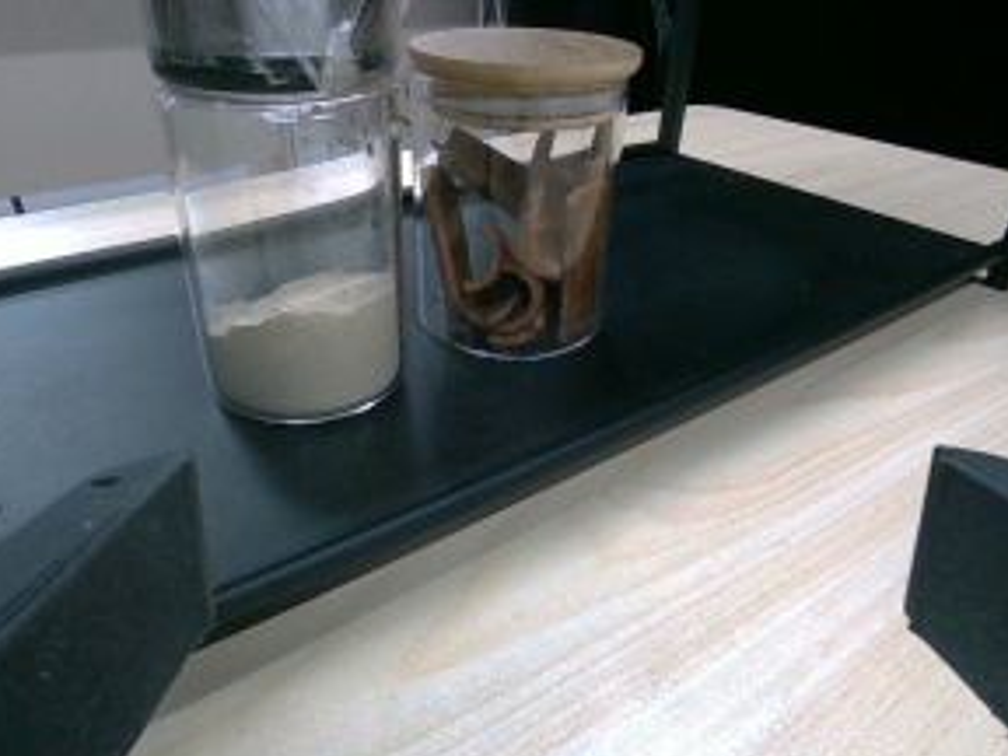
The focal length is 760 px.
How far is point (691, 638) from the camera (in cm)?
16.4
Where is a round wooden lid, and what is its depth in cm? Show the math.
Pixel: (519, 61)
Edges: (414, 61), (638, 61)
Size in pixels = 638 - 414 = 224 px
True size ≈ 6.2 cm
Distance from the camera = focal length × true size / size in pixels = 760 × 6.2 / 224 = 21.0 cm
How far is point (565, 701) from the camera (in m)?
0.150
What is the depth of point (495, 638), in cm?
16.3
